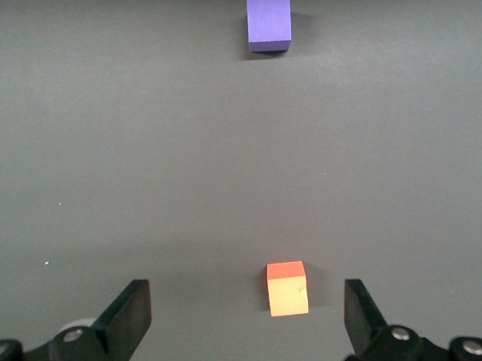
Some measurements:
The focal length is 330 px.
<question>Is the orange block at 288,292 less than 0.09 metres in width?
(A) No
(B) Yes</question>
<answer>B</answer>
<question>Toward the orange block at 288,292, how far does the purple block at 269,14 need to go in each camera direction: left/right, up/down, forward/back?
(A) left by 0.03 metres, up by 0.42 metres, forward by 0.05 metres
(B) left by 0.03 metres, down by 0.42 metres, forward by 0.05 metres
(C) right by 0.03 metres, up by 0.42 metres, forward by 0.05 metres
(D) right by 0.03 metres, down by 0.42 metres, forward by 0.05 metres</question>
<answer>D</answer>
